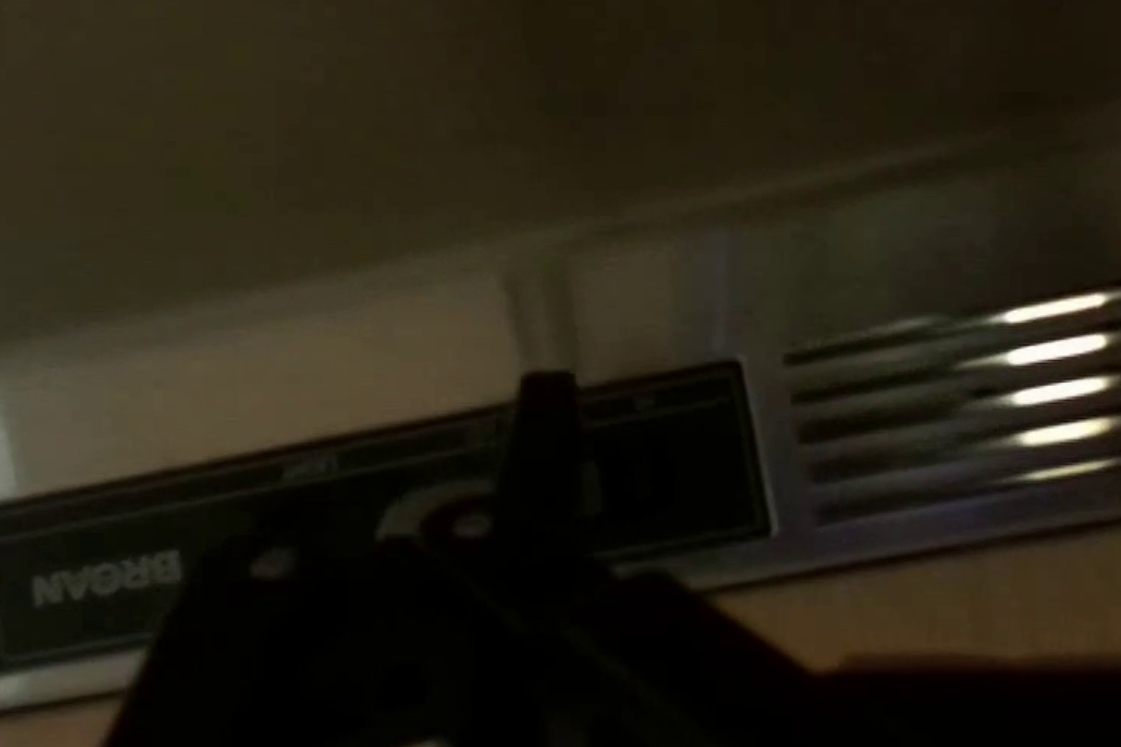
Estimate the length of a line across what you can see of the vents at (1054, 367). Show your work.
Physical span ≈ 3.0 cm
Opposite edges: (1042, 299), (1077, 487)
Span in the image = √((1077 - 1042)² + (487 - 299)²) = 191 px
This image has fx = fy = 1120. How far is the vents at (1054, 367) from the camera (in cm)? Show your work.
Distance from the camera = focal length × physical span / span in the image = 1120 × 3.0 / 191 = 17.6 cm
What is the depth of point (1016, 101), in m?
0.176
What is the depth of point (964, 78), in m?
0.170
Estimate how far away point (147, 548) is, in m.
0.200
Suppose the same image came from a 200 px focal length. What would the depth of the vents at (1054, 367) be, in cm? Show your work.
Distance from the camera = focal length × physical span / span in the image = 200 × 3.0 / 191 = 3.1 cm
